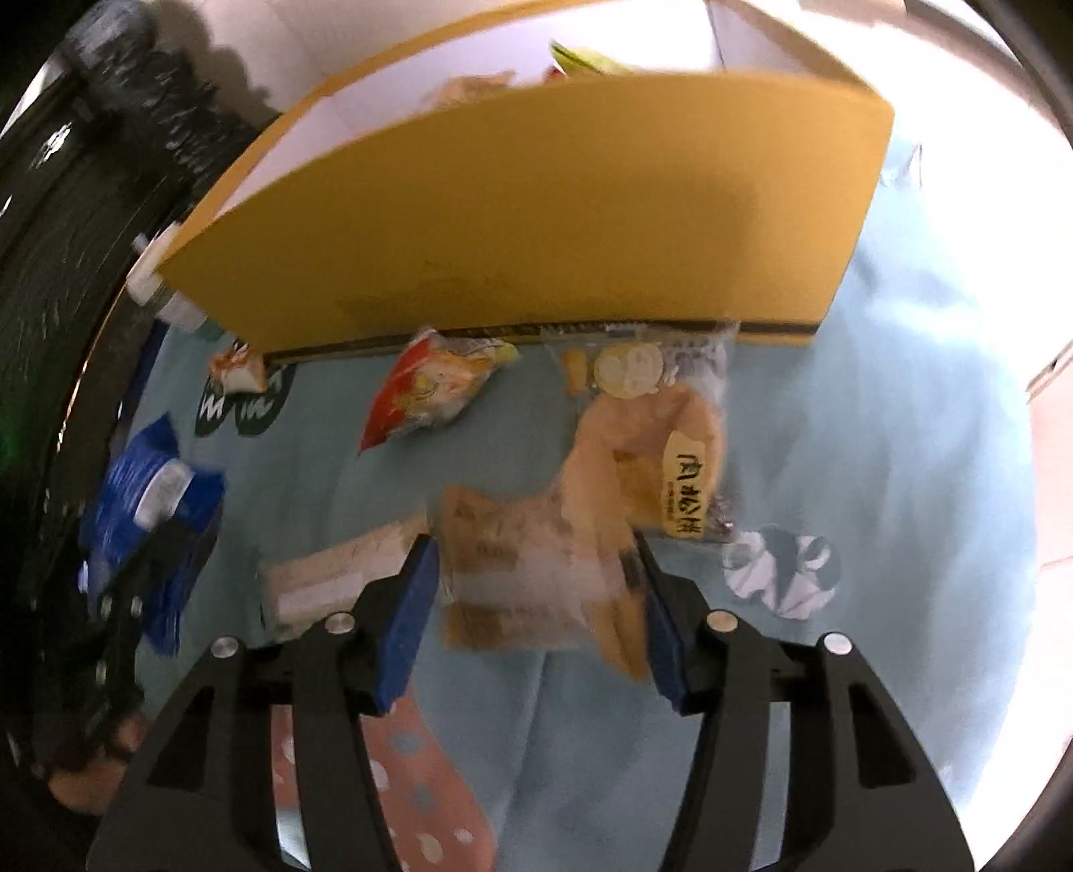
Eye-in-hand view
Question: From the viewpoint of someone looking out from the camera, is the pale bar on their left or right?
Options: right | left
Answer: left

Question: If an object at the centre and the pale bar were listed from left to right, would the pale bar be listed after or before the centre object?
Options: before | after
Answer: before

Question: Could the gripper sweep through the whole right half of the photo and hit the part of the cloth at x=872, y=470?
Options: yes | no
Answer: yes

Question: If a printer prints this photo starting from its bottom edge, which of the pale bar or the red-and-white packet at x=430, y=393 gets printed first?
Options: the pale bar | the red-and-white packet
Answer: the pale bar

